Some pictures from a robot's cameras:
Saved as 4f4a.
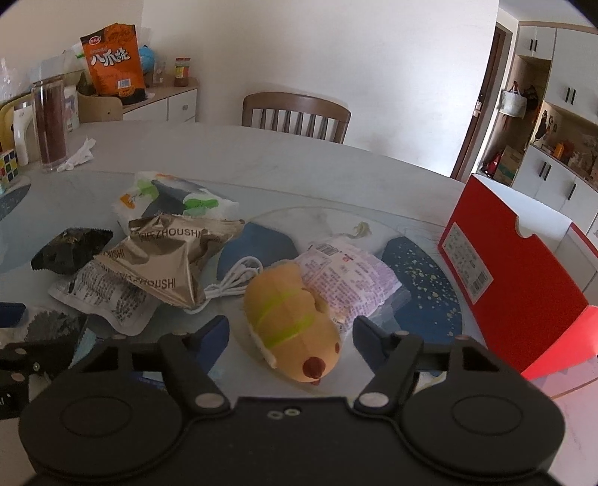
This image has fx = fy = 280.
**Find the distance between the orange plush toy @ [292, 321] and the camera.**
154 mm

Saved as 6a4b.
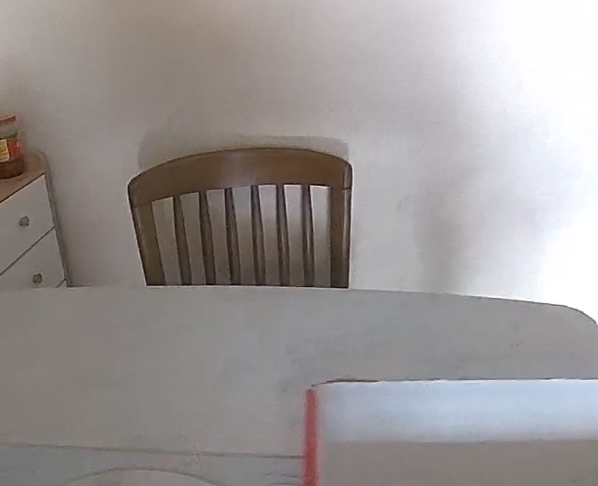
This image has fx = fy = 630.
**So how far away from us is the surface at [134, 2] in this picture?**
1255 mm

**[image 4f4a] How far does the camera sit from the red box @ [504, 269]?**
206 mm

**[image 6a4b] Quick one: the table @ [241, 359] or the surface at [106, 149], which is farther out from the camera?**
the surface at [106, 149]

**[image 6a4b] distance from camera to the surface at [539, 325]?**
641 mm

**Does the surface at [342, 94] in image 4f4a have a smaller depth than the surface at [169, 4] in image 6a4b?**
yep

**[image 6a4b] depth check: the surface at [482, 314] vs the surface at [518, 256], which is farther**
the surface at [518, 256]

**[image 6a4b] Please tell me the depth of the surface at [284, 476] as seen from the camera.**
446 mm

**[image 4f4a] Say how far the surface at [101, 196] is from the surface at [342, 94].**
1107 mm

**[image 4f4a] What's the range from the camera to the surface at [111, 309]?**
159 mm

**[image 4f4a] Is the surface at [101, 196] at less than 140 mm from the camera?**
nope

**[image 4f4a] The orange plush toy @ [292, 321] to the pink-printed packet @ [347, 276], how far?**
58 mm

